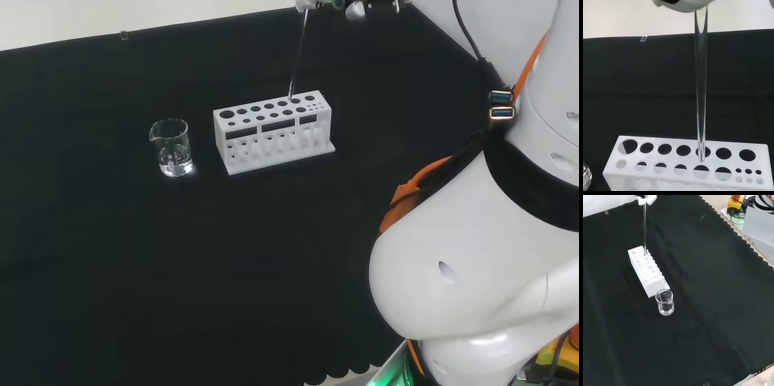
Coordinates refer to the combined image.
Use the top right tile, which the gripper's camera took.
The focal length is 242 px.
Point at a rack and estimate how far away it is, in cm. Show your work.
Position in the image: (758, 153)
Edges: (606, 163), (770, 163)
Span in the image = 770 - 606 = 164 px
Physical span: about 22.4 cm
Depth = focal length * physical span / span in the image = 242 * 22.4 / 164 = 33.1 cm
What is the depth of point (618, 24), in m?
2.654
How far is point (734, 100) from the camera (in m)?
0.554
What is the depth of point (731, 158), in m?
0.332
